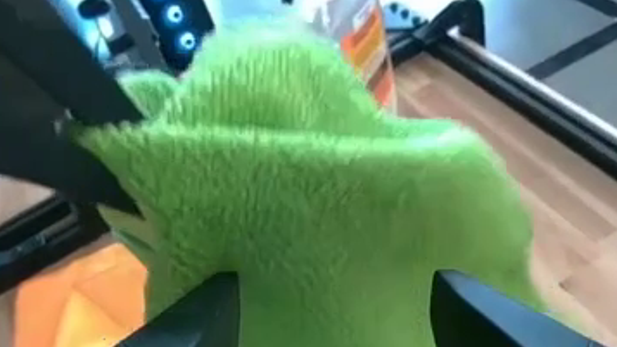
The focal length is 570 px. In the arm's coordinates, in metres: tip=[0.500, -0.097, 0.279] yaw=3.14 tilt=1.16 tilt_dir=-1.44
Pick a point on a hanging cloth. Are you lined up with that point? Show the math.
Hanging cloth: at (315, 173)
Going straight down, the gripper lands at: (353, 312)
Gap right in the picture: about 0.000 m
Gap up in the picture: about 0.012 m
Picture right, in the arm's axes = (cos(yaw), sin(yaw)) = (cos(3.14), sin(3.14)) = (-1.000, 0.002)
Picture up, in the arm's axes = (-sin(yaw), cos(yaw)) = (-0.002, -1.000)
Move = gap right * picture right + gap up * picture up = 0.000 * (-1.000, 0.002) + 0.012 * (-0.002, -1.000) = (0.000, -0.012) m
Target = tip + move = (0.500, -0.097) + (0.000, -0.012) = (0.500, -0.109) m
Distance to move = sqrt(0.000^2 + (-0.012)^2) = 0.012 m
Lined up (within 0.02 m)? 0.012 < 0.02, so yes
